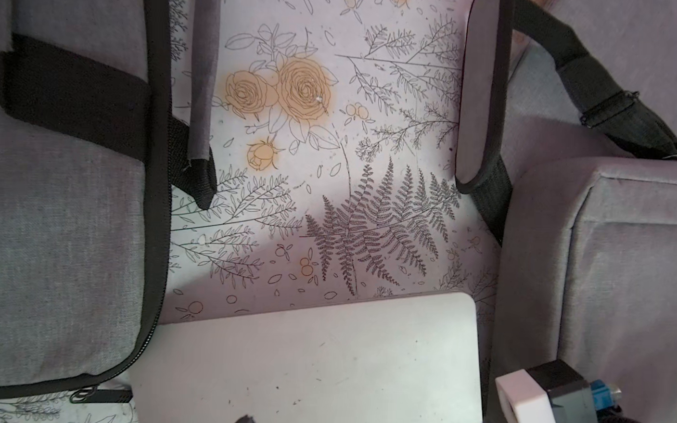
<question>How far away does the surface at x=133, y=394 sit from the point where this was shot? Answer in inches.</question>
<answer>I'd estimate 7.7 in.</answer>
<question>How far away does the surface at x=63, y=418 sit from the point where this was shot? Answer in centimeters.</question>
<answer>19.6 cm.</answer>
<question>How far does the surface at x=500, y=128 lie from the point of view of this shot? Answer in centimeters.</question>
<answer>It's about 23.2 cm away.</answer>
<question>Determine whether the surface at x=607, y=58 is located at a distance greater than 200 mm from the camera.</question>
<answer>Yep</answer>
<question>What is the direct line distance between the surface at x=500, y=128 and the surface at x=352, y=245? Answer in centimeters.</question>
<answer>I'd say 13.8 cm.</answer>
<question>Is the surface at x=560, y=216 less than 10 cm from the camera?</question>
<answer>Nope</answer>
